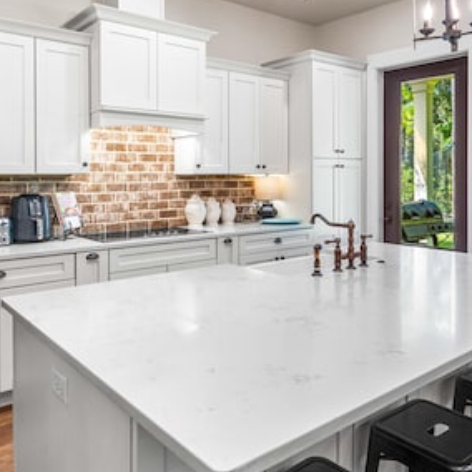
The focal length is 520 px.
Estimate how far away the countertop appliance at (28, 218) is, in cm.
334.4
